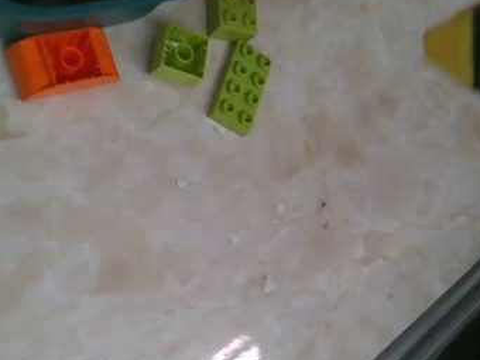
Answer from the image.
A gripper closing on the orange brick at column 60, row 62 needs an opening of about 3.5 centimetres.
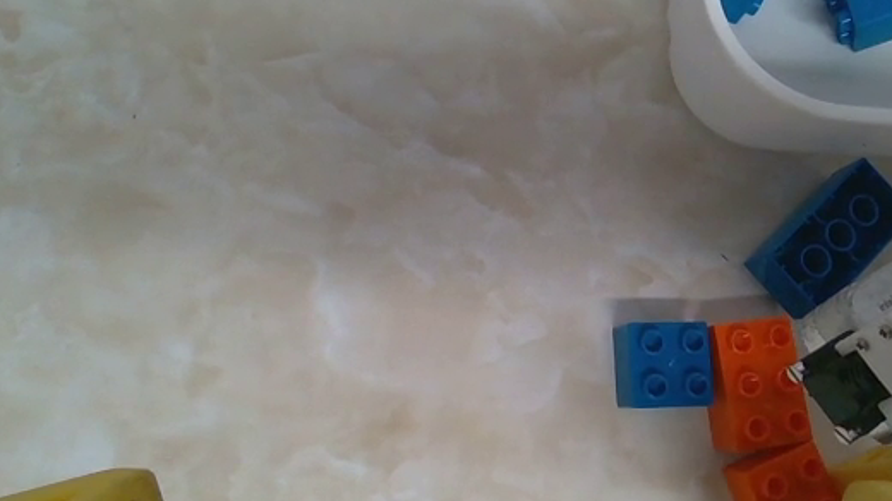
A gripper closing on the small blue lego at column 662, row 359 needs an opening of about 3.5 centimetres.
